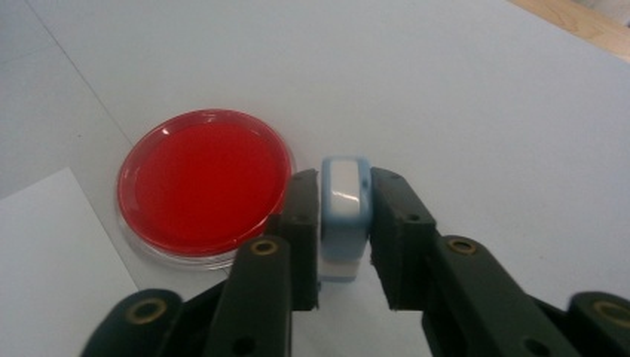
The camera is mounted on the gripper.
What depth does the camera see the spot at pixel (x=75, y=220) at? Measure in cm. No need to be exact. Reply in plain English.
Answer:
The z-distance from the camera to the spot at pixel (x=75, y=220) is 14 cm.
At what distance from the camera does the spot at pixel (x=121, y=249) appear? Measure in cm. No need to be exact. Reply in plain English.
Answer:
From where the picture was taken, the spot at pixel (x=121, y=249) is about 14 cm away.
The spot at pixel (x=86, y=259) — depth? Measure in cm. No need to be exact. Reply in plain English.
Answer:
Looking through the camera, the spot at pixel (x=86, y=259) is about 14 cm away.
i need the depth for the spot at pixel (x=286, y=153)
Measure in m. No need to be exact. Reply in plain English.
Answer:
The spot at pixel (x=286, y=153) appears at a camera distance of 0.15 m.
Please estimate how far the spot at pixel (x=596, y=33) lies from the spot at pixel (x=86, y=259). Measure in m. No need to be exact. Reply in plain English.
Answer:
The straight-line distance between the spot at pixel (x=596, y=33) and the spot at pixel (x=86, y=259) is 0.41 m.
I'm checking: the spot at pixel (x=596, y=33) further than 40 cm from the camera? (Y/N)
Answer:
N.
